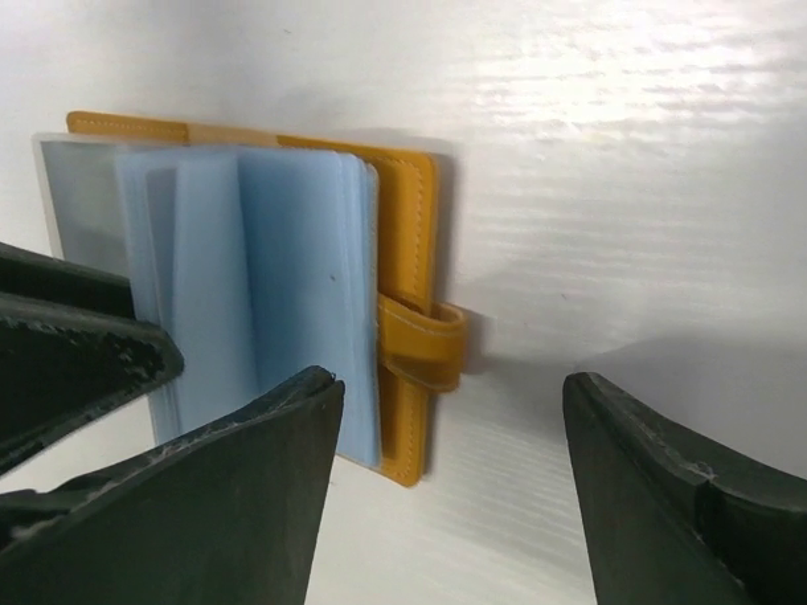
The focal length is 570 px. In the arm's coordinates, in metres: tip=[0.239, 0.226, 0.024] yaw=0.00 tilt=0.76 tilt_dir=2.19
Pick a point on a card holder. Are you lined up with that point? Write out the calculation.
Card holder: at (421, 325)
Spot straight below the gripper: (486, 361)
Error right in the image ≈ -0.015 m
Error up in the image ≈ 0.012 m
Image right, in the arm's axes = (cos(yaw), sin(yaw)) = (cos(0.00), sin(0.00)) = (1.000, 0.000)
Image up, in the arm's axes = (-sin(yaw), cos(yaw)) = (0.000, 1.000)
Move = error right · image right + error up · image up = -0.015 · (1.000, 0.000) + 0.012 · (0.000, 1.000) = (-0.015, 0.012) m
New position = tip + move = (0.239, 0.226) + (-0.015, 0.012) = (0.224, 0.238) m
Length of the move = √((-0.015)² + 0.012²) = 0.019 m
Lined up (within 0.02 m)? 0.019 < 0.02, so yes
